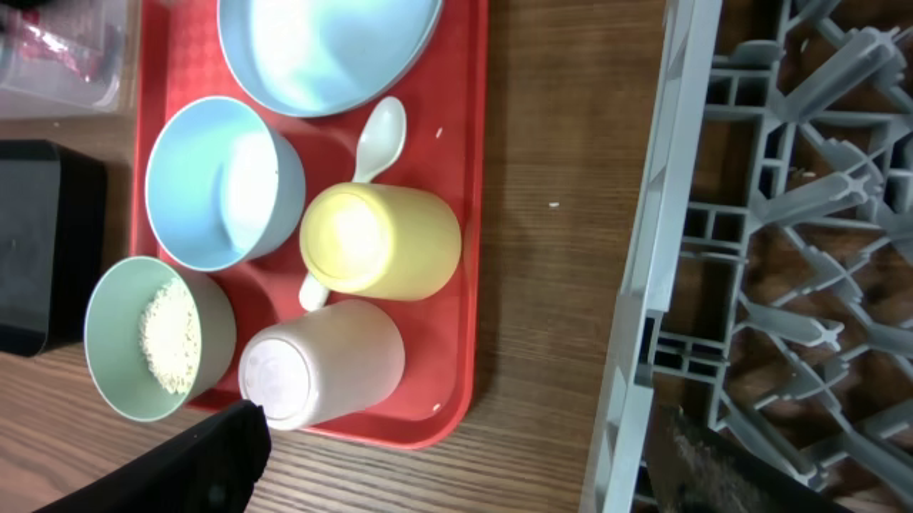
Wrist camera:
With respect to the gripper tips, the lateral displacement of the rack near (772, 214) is 15.3 cm right.
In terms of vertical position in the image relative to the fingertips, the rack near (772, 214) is further up.
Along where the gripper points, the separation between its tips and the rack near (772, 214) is 13.8 cm.
